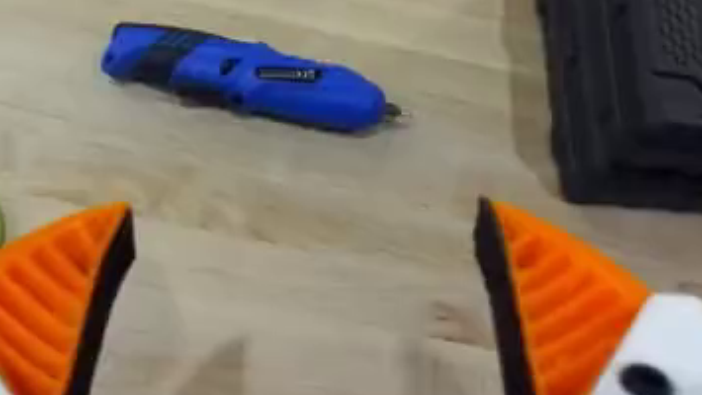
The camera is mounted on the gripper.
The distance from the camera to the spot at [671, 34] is 49.0 cm.
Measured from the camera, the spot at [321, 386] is 48.7 cm away.
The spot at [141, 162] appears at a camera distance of 51.1 cm.
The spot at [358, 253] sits 52.4 cm from the camera.
